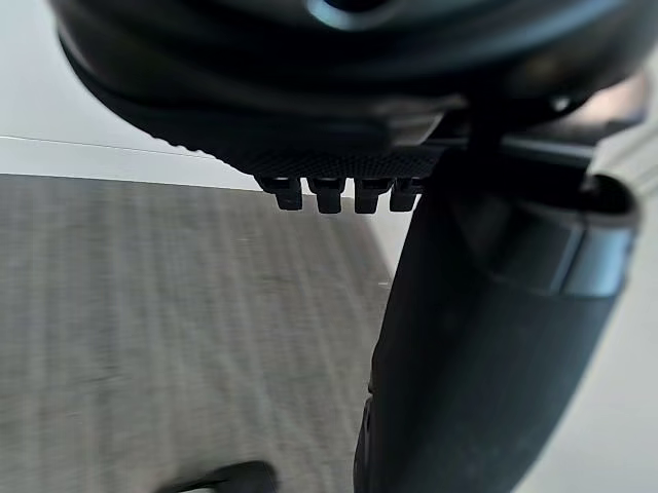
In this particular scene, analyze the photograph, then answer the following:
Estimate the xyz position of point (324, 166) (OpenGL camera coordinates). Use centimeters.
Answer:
(-0.4, 2.2, -7.2)

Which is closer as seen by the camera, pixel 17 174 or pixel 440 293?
pixel 440 293

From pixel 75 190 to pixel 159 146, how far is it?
188mm

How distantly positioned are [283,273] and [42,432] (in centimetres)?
46.8

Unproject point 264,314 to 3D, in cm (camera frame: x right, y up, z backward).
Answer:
(-16.6, -11.3, -65.9)

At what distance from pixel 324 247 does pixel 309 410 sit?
0.40m

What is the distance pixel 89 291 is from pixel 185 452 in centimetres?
32.3

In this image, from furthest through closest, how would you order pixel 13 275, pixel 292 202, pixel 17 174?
pixel 17 174 > pixel 13 275 > pixel 292 202

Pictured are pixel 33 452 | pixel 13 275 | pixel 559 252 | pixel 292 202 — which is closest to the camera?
pixel 559 252

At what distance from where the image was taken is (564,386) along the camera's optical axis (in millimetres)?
49

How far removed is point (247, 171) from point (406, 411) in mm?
68

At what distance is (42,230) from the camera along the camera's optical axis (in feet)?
1.82

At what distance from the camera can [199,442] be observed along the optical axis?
50.5cm

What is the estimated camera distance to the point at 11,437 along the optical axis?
1.344ft

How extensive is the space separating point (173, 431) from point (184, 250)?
1.131ft

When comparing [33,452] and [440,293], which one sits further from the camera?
[33,452]

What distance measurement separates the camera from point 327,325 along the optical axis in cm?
71.2

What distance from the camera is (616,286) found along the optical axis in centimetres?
4.4

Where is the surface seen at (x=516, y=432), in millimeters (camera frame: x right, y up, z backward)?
(30, -29, -52)

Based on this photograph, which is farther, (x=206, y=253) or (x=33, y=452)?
(x=206, y=253)

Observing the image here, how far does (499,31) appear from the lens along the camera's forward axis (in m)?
0.04

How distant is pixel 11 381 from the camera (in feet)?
1.44

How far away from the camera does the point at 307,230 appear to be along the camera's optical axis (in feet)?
2.71
